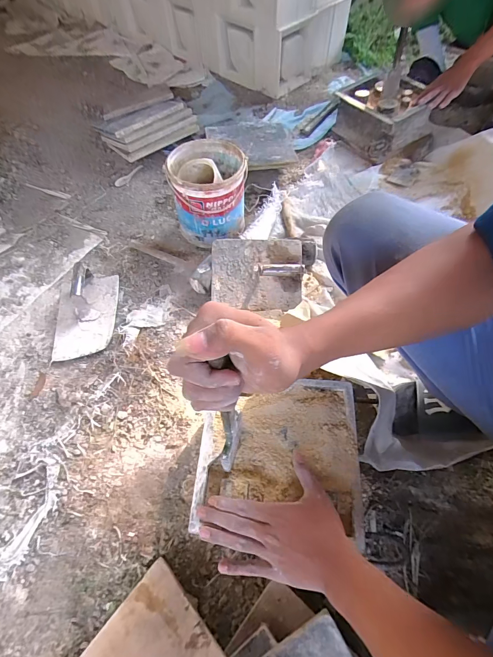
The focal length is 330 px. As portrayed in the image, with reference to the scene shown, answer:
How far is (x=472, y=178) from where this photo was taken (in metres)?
0.948

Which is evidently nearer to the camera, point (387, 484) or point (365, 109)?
point (387, 484)

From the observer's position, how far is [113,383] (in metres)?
0.674

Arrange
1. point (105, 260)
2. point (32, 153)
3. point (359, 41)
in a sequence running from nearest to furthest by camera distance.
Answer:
point (105, 260), point (32, 153), point (359, 41)

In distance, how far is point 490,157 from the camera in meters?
0.925

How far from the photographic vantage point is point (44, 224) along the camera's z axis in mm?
945

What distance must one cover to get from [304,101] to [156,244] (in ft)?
2.769

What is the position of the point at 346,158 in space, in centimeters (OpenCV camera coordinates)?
(31.7, -53.8, 104.3)

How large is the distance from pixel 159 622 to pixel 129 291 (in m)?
0.630

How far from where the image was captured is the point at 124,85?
1278mm

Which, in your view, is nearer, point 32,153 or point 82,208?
point 82,208

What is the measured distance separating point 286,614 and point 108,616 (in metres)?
0.261

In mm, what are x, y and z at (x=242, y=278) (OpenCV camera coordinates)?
(-9, -116, 760)

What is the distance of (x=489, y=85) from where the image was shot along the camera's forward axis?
119.4 cm

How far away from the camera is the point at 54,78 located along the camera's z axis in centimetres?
132.3

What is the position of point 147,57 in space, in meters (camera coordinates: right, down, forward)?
(-0.415, -1.136, 1.378)

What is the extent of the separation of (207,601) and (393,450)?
1.239ft

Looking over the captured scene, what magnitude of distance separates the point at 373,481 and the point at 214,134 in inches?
40.38

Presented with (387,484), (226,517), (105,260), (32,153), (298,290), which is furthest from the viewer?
(32,153)

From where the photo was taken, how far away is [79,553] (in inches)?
21.15

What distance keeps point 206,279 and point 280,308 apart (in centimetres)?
18.3

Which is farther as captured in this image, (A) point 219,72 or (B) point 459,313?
(A) point 219,72

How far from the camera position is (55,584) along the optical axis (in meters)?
0.515
